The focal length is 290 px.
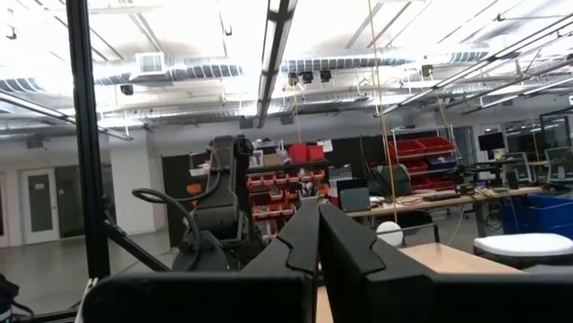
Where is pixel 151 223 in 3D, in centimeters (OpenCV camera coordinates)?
(-206.2, 91.4, 436.3)

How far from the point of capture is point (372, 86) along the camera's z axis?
446.9cm

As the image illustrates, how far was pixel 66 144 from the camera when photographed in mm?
4403

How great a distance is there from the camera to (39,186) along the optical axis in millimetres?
4306

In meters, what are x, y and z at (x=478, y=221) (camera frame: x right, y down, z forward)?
(1.737, 0.527, 2.620)

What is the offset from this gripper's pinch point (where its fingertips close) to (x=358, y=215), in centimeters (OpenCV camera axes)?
(52.6, 37.9, 209.3)

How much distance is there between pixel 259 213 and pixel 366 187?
0.882 meters

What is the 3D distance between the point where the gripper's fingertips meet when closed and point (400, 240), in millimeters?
613

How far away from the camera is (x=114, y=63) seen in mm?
3405

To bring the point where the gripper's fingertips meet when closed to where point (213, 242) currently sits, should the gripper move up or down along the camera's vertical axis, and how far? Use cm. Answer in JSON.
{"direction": "down", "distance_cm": 6.9}

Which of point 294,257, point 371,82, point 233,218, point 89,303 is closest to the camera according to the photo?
point 89,303

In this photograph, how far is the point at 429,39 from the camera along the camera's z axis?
4059mm

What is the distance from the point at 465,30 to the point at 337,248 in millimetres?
4951

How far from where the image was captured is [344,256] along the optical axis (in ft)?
0.230

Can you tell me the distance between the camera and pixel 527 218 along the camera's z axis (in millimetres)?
2535

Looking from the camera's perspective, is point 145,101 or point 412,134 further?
point 412,134

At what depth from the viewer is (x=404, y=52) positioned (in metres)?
3.932

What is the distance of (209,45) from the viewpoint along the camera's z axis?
3477 mm

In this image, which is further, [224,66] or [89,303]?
[224,66]

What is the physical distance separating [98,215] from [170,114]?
399.2 centimetres

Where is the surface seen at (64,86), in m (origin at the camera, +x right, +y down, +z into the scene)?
(-2.565, -0.877, 3.283)

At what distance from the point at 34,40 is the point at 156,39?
112.8cm

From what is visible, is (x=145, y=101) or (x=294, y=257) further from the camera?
(x=145, y=101)

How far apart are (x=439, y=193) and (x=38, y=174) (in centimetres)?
542.5

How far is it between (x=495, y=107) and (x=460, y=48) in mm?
1611

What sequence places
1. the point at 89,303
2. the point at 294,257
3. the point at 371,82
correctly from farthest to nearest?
1. the point at 371,82
2. the point at 294,257
3. the point at 89,303

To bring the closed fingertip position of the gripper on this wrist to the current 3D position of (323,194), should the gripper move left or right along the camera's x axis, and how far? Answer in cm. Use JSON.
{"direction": "right", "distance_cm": 27.9}
